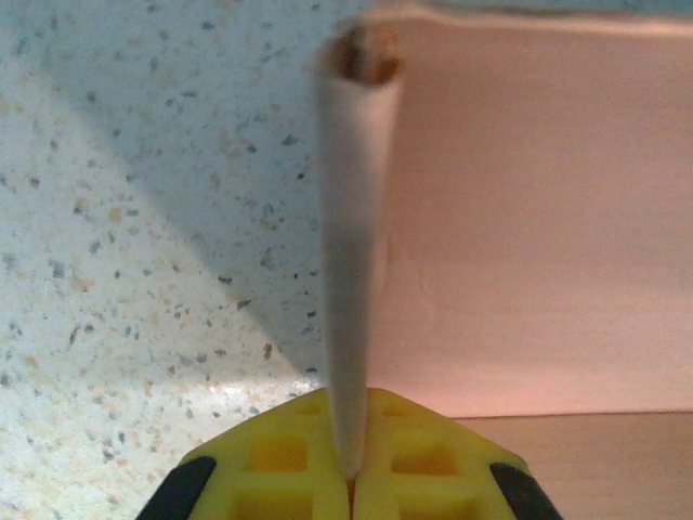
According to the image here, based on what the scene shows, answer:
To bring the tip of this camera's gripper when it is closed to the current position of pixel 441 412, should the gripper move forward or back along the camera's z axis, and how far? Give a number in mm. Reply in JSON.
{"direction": "forward", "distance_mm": 22}

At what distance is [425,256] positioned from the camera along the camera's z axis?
0.102m

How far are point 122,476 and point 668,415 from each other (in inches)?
6.08

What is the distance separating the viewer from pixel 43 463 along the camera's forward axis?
0.366 ft

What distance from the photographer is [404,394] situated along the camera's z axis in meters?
0.113

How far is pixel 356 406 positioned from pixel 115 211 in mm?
71

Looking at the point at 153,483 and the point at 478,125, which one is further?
the point at 153,483

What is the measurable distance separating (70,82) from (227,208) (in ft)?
0.140

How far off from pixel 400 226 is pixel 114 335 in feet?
0.251

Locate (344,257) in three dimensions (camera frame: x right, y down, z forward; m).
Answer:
(0.000, -0.001, 0.102)

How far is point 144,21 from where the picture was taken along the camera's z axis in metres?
0.090

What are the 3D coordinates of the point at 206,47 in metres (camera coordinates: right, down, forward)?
(-0.031, -0.047, 0.093)

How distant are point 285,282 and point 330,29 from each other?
0.060 meters

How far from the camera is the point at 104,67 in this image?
3.61 inches

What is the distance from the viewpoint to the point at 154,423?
4.42 inches

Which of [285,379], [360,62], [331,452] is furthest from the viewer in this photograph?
[285,379]

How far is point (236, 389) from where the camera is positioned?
112 millimetres

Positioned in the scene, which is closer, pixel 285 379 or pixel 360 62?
pixel 360 62

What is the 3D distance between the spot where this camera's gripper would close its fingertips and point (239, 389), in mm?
36

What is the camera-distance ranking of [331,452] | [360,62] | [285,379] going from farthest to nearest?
1. [285,379]
2. [360,62]
3. [331,452]

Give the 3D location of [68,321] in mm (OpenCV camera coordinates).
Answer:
(-69, 15, 104)

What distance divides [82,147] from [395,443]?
9.2 cm

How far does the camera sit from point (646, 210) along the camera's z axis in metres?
0.101

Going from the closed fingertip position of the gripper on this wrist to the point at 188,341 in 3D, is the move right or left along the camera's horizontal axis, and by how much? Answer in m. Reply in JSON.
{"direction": "left", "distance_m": 0.042}

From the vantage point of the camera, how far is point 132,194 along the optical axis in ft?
0.323

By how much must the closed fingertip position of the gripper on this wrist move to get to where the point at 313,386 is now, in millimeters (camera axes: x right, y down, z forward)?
(-10, 0, 22)
